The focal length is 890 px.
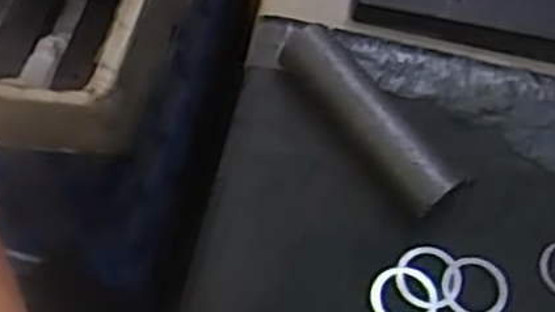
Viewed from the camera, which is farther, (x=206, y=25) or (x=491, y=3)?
(x=206, y=25)

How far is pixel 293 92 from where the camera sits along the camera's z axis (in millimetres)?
398

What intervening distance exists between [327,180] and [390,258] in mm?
42

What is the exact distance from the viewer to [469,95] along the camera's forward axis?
15.64 inches

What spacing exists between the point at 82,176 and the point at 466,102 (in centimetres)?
48.5

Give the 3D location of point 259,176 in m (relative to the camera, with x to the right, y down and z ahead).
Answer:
(-0.008, 0.009, 0.376)

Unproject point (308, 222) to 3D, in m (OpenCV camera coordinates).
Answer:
(0.013, 0.027, 0.370)

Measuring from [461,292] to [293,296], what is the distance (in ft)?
0.220

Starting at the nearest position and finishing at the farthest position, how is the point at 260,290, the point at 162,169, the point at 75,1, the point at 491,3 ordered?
the point at 260,290, the point at 491,3, the point at 75,1, the point at 162,169

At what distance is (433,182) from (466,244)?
33 millimetres

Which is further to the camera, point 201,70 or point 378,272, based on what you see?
point 201,70

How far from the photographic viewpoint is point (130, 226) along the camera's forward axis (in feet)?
2.797

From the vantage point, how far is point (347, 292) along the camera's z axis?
35.8 centimetres

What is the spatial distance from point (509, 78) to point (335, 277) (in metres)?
0.124

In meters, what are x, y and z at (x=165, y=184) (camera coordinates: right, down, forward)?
(-0.122, 0.031, 0.973)

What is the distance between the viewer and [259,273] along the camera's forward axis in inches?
14.14

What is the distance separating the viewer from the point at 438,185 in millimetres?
350

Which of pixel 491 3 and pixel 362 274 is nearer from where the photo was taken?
pixel 362 274

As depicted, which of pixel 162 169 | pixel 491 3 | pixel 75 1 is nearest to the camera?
pixel 491 3

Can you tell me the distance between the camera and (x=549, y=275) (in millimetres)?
364

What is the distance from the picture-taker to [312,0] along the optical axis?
0.417 meters

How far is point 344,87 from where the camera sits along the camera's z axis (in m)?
0.367

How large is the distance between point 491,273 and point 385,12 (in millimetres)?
124
